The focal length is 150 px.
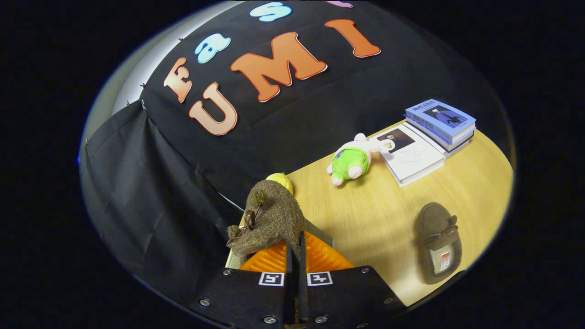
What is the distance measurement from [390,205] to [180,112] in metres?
1.120

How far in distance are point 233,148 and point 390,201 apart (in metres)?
0.777

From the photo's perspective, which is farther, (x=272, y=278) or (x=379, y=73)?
(x=379, y=73)

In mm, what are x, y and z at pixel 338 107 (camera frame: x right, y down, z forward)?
(181, -313, 582)

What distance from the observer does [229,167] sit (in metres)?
0.855

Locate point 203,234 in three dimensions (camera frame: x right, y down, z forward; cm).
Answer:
(-58.3, 46.1, 72.4)

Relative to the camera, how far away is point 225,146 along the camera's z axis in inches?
30.11

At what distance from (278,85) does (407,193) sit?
654 mm

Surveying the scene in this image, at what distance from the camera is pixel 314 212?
1.520 ft

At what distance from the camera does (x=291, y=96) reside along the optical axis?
571 millimetres

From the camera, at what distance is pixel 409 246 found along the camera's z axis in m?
0.218

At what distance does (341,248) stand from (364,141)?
35.4cm

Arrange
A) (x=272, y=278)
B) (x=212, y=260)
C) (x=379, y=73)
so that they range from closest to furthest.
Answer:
(x=272, y=278)
(x=379, y=73)
(x=212, y=260)

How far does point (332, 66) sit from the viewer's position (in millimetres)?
462

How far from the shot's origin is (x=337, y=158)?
1.476 ft

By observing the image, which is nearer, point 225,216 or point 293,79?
point 293,79

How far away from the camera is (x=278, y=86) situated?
54.4cm

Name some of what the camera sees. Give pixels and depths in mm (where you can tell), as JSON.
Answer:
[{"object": "wooden table", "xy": [380, 214], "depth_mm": 328}, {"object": "brown fuzzy shoe", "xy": [269, 219]}, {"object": "open white book", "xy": [411, 155], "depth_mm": 347}]
